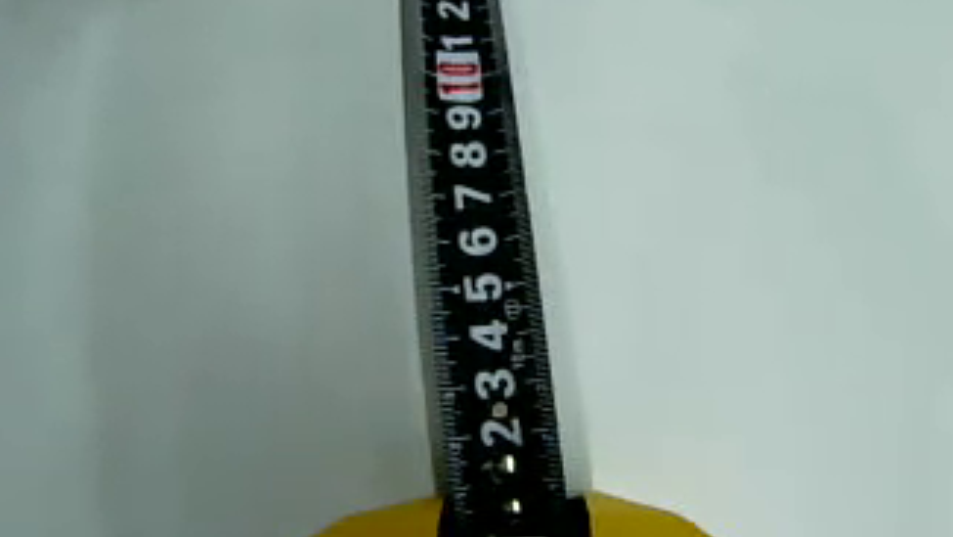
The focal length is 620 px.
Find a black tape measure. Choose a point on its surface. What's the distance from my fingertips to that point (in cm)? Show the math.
Where the fingertips would meet: at (532, 478), depth ≈ 12.5 cm
Black tape measure: at (479, 277), depth ≈ 12.2 cm
Forward = object depth - fingertip depth = 12.2 - 12.5 = -0.3 cm
Right of the fingertips ≈ -1.1 cm
Down from the fingertips ≈ -4.5 cm
Total distance = √(forward² + right² + down²) = √((-0.3)² + (-1.1)² + (-4.5)²) = 4.6 cm
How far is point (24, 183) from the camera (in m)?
0.151
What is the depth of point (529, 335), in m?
0.119
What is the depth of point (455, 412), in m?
0.112
